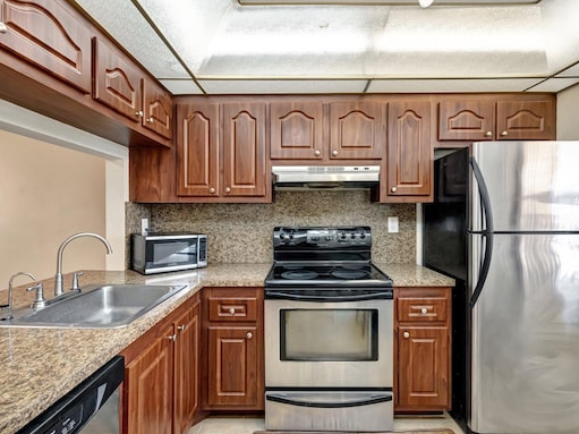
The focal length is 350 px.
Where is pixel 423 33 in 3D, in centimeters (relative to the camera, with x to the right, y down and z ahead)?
(74, -101, 193)

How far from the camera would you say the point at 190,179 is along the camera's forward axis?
2507 millimetres

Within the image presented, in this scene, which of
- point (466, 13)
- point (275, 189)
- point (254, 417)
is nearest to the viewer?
point (466, 13)

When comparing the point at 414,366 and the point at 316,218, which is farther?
the point at 316,218

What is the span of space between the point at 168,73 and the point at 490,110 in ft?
6.99

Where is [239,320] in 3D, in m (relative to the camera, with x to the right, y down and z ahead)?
(-0.30, 0.64, 2.15)

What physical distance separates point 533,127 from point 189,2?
2.31 m

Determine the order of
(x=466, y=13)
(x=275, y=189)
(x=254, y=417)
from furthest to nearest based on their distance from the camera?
(x=275, y=189), (x=254, y=417), (x=466, y=13)

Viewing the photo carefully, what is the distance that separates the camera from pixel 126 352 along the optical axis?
1.26 metres

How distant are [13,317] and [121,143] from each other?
1.34m

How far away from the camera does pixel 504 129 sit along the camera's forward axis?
2.39 meters

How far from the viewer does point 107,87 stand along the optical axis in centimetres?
164

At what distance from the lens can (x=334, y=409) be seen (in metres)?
2.05

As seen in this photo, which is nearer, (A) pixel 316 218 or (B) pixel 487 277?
(B) pixel 487 277

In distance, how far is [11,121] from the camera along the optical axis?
1.57m

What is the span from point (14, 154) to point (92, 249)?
1.14 metres

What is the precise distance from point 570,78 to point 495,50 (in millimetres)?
585

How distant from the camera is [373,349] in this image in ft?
6.83

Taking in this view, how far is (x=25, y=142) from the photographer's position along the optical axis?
3.37 metres

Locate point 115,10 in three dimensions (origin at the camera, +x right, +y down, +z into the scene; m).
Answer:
(-0.72, -0.85, 1.49)

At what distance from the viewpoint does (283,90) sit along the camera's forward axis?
2376 millimetres

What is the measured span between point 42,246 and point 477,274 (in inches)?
145
